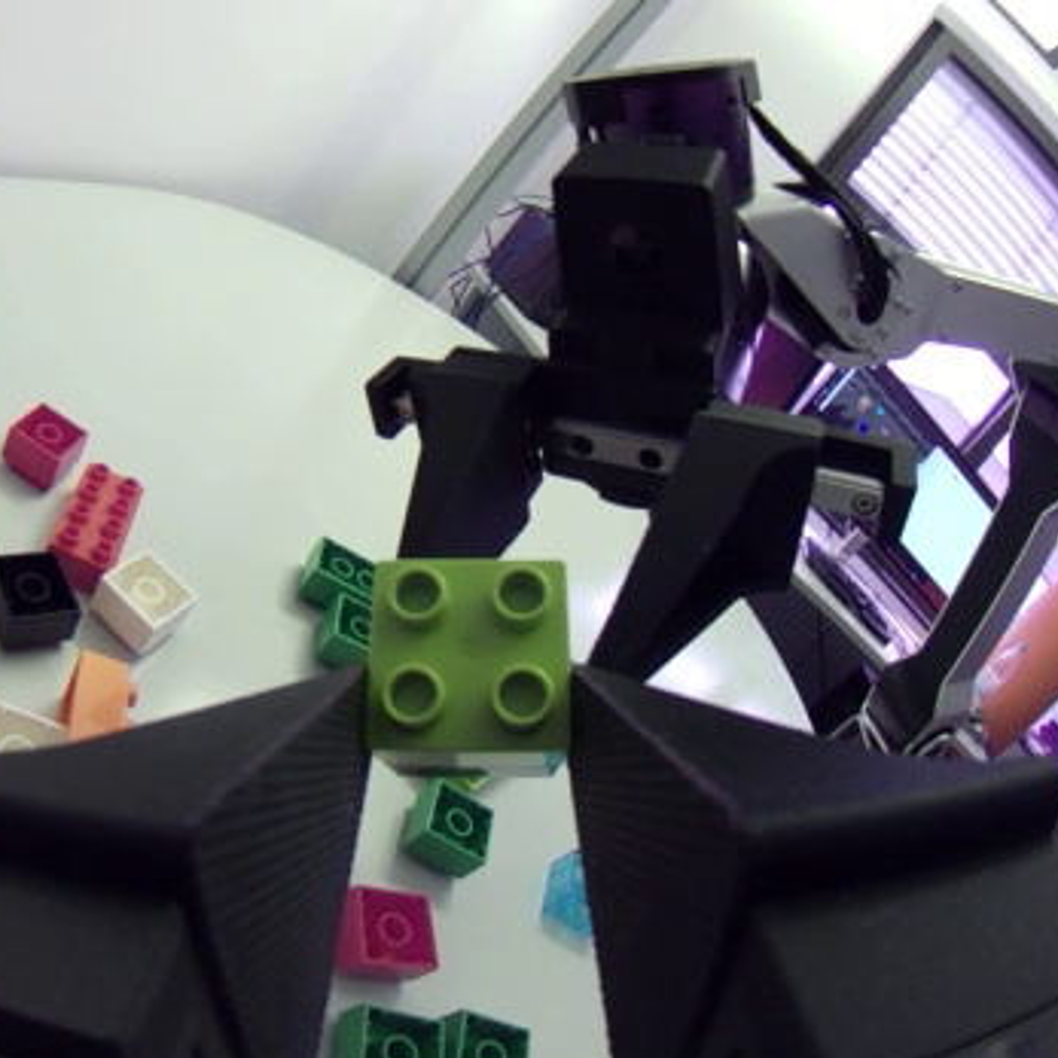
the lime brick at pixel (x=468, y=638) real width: 31mm
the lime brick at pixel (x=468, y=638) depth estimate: 108mm
